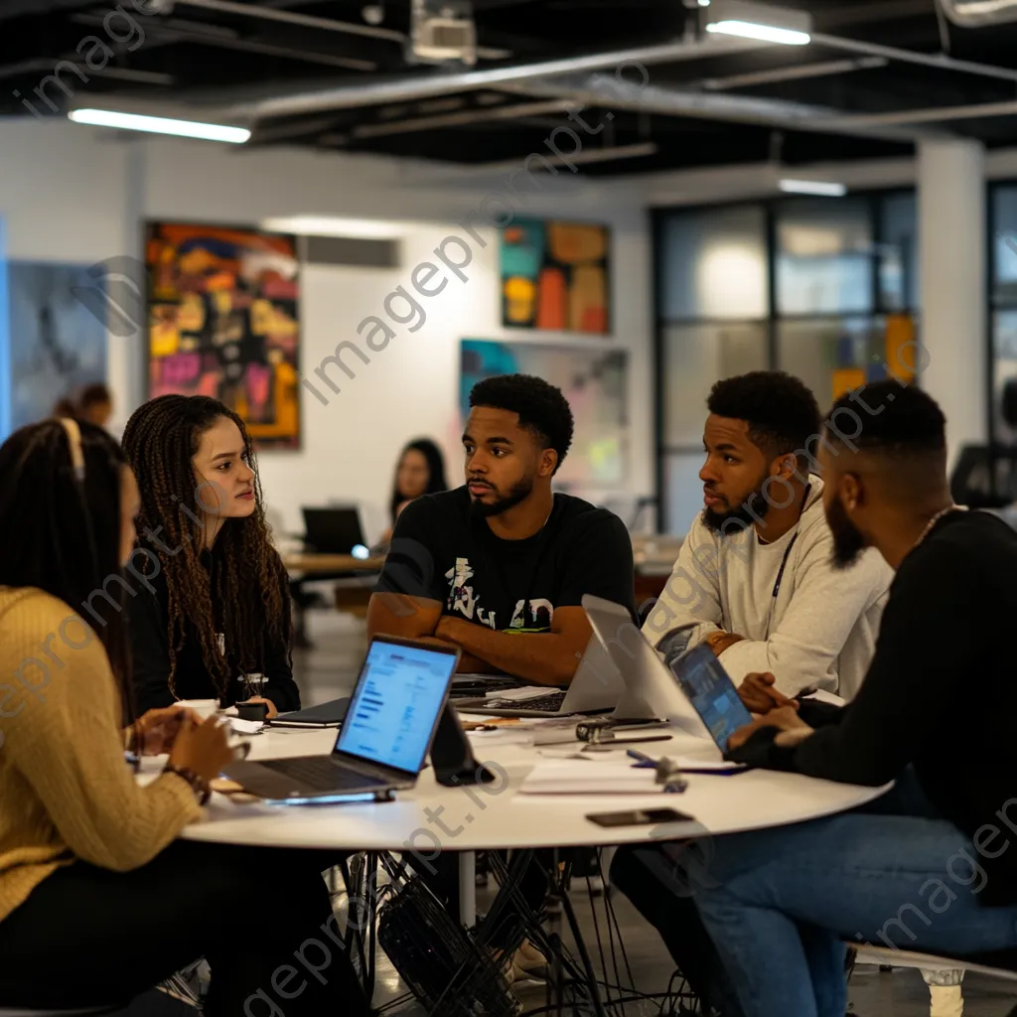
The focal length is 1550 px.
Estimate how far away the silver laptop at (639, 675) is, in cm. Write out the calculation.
Edges: (585, 596), (709, 737)
True size parallel to the image plane ≈ 33.7 cm
Size in the image = √((709 − 585)² + (737 − 596)²) = 188 px
Depth = focal length × true size / size in the image = 1550 × 33.7 / 188 = 277.8 cm
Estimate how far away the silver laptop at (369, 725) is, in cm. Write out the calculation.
Edges: (284, 804), (457, 651)
True size parallel to the image plane ≈ 36.7 cm
Size in the image = √((457 − 284)² + (804 − 651)²) = 231 px
Depth = focal length × true size / size in the image = 1550 × 36.7 / 231 = 246.3 cm
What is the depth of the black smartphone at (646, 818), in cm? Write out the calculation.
Edges: (587, 820), (686, 813)
True size parallel to the image plane ≈ 14.0 cm
Size in the image = √((686 − 587)² + (820 − 813)²) = 99 px
Depth = focal length × true size / size in the image = 1550 × 14.0 / 99 = 219.2 cm
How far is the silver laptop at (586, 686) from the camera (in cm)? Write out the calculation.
Edges: (461, 707), (598, 639)
True size parallel to the image plane ≈ 29.8 cm
Size in the image = √((598 − 461)² + (707 − 639)²) = 153 px
Depth = focal length × true size / size in the image = 1550 × 29.8 / 153 = 301.9 cm
